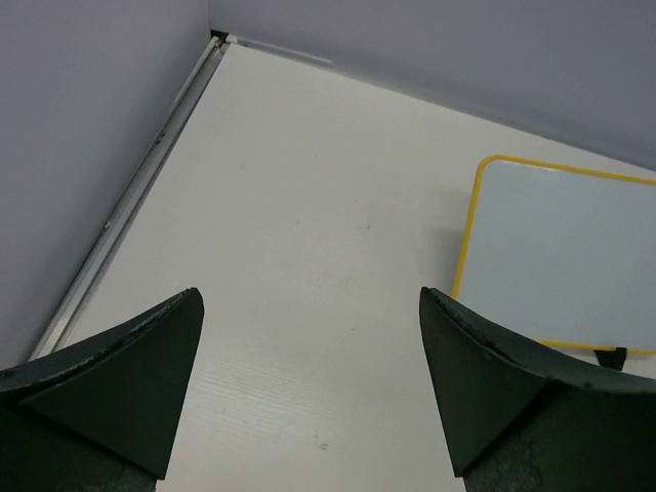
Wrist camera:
Query: Seen from the camera, which is farther off, the surface at (109, 294) or the surface at (62, 77)?
(A) the surface at (62, 77)
(B) the surface at (109, 294)
Result: (B) the surface at (109, 294)
Query: Camera distance of the surface at (169, 80)?
(A) 1.896 m
(B) 1.079 m
(C) 0.614 m
Result: (C) 0.614 m
Query: At what distance from the camera does the surface at (578, 74) appear?
(A) 2.148 m
(B) 3.962 m
(C) 1.165 m
(D) 0.631 m
Result: (D) 0.631 m
Query: Quick one: the surface at (333, 119) or the surface at (253, 440), which is farther out from the camera?
(A) the surface at (253, 440)
(B) the surface at (333, 119)
Result: (B) the surface at (333, 119)
Query: Let me check the distance from the surface at (388, 476) to the surface at (253, 440).
(A) 0.145 m
(B) 0.282 m
Result: (A) 0.145 m
Query: Estimate the camera's range to the surface at (388, 476).
(A) 0.260 m
(B) 0.413 m
Result: (B) 0.413 m
